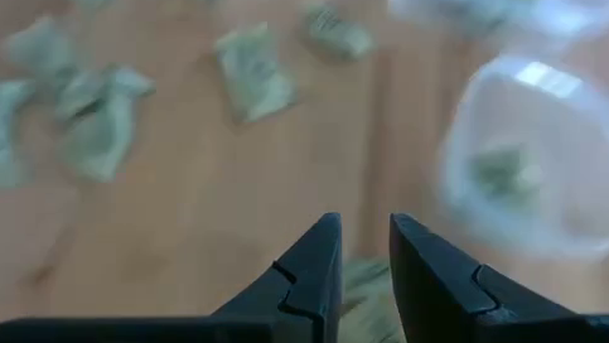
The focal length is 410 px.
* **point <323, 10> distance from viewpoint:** 25.9 centimeters.
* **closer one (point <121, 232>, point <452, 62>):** Point <121, 232>.
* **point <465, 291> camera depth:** 6.5 centimeters.
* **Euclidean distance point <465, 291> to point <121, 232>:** 16.8 centimeters.
